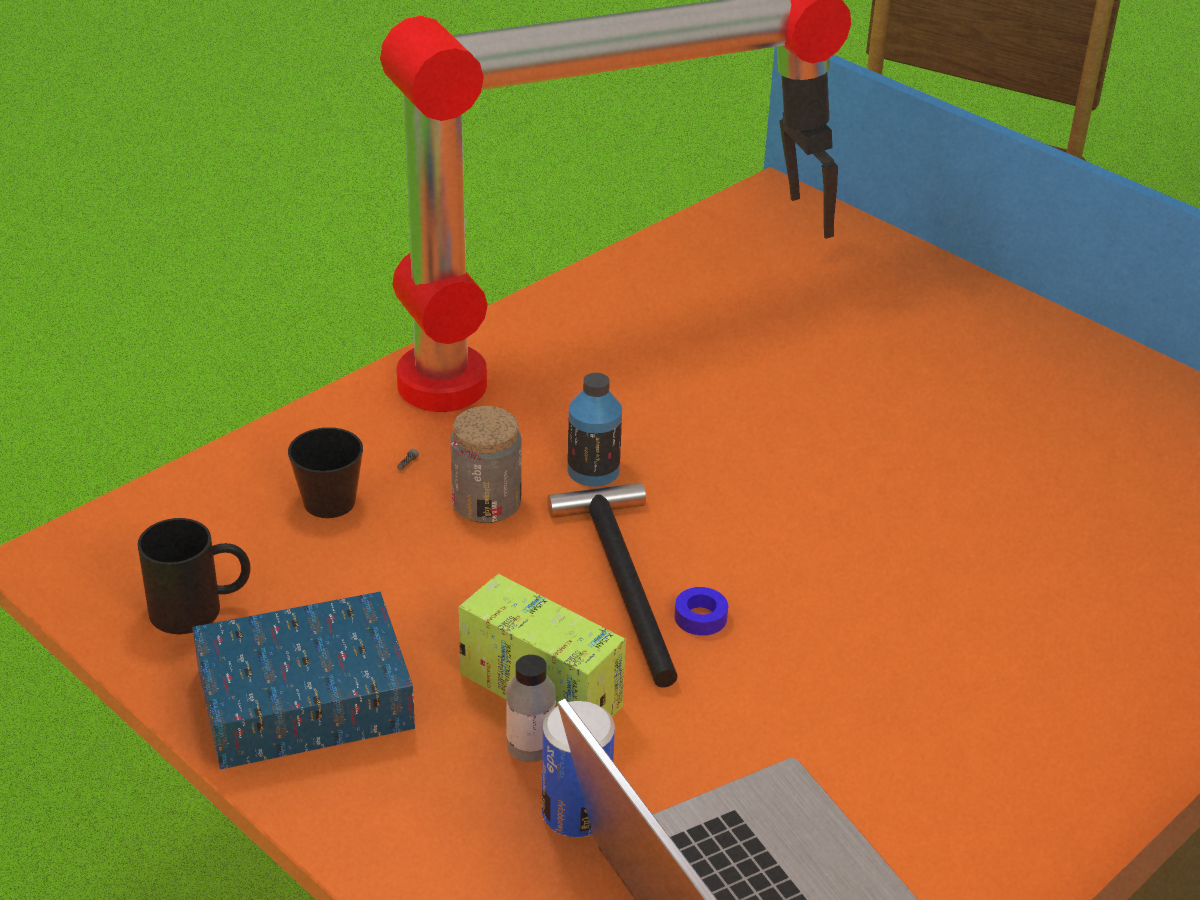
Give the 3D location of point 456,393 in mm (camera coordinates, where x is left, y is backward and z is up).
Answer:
(175, -2280, 69)

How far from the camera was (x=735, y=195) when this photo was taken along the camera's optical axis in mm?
2747

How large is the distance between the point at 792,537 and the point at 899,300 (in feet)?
1.773

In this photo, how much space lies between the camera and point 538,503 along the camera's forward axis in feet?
7.083

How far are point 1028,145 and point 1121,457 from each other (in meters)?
0.461

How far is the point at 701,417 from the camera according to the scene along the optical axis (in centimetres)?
230.2

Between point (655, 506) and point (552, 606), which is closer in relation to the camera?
point (552, 606)

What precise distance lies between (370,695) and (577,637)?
0.689 feet

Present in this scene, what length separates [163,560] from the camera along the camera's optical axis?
198.9 cm

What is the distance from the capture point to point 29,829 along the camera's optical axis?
2.568m

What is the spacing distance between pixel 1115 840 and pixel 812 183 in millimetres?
1269

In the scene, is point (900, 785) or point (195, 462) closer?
point (900, 785)

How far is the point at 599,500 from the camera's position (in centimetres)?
212.6

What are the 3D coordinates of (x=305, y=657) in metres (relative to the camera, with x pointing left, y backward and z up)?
(0.293, -1.856, -0.206)

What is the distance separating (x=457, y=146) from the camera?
2.115m

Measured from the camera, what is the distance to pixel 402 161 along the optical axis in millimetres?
4112

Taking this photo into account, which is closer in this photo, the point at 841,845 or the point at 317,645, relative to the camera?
the point at 841,845
